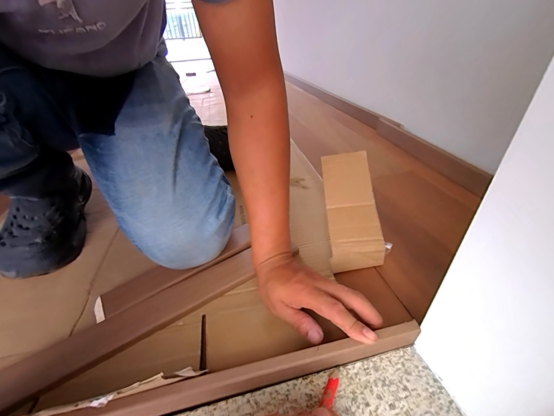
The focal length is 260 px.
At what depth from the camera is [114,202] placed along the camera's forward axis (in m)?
0.337

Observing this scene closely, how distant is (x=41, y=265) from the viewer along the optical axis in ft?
1.312

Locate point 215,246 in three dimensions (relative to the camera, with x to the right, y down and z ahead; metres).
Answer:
(-0.085, 0.052, 0.352)

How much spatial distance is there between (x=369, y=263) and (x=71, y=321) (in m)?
0.433

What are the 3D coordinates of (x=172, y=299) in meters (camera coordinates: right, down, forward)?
(-0.147, 0.128, 0.362)

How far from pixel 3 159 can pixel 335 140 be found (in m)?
0.822

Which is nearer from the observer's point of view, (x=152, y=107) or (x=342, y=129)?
(x=152, y=107)

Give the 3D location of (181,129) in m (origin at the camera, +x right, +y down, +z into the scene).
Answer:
(-0.138, -0.114, 0.369)

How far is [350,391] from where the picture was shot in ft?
0.830

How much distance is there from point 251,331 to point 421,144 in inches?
25.23

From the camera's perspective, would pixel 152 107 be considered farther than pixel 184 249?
Yes

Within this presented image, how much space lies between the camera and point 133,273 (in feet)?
1.397

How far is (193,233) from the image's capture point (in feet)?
1.064

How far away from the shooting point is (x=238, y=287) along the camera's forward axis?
0.381m

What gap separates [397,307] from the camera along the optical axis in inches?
13.69

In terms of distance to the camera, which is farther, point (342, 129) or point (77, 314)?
point (342, 129)

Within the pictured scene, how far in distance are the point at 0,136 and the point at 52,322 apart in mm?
265

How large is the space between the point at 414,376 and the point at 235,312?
0.708ft

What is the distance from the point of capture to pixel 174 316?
348 millimetres

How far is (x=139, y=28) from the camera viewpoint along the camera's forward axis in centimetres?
33.5

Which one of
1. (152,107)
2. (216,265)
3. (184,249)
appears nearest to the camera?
(184,249)

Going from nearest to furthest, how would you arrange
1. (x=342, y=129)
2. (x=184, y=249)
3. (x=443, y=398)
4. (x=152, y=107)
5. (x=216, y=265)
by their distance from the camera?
(x=443, y=398)
(x=184, y=249)
(x=152, y=107)
(x=216, y=265)
(x=342, y=129)

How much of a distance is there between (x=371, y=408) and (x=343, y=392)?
0.027m
